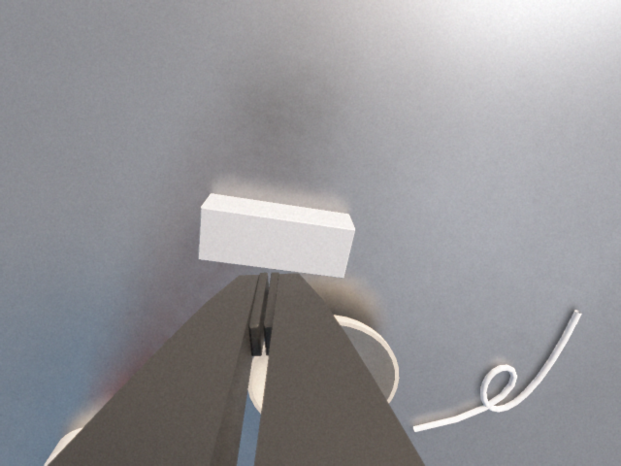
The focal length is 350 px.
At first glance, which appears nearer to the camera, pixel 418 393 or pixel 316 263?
pixel 316 263

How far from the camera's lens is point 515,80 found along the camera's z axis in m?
0.207

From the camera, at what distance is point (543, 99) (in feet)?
0.695

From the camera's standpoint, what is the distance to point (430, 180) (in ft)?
0.750

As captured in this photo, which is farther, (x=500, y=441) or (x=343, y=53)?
(x=500, y=441)

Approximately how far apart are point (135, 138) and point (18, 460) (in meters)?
0.319

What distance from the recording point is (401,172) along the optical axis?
22.6cm

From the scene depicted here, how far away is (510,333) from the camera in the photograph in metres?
0.282

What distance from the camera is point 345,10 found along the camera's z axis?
189 millimetres

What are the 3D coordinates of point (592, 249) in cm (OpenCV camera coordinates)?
(20.4, 1.2, 25.5)

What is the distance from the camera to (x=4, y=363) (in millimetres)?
271

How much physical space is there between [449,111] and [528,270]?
0.443 ft

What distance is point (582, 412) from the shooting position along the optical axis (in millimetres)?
321

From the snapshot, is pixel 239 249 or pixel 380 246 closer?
pixel 239 249

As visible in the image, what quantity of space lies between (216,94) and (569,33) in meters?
0.203

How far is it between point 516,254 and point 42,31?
1.059 ft

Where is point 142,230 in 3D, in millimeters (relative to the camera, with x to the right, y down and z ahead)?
(-112, -2, 233)
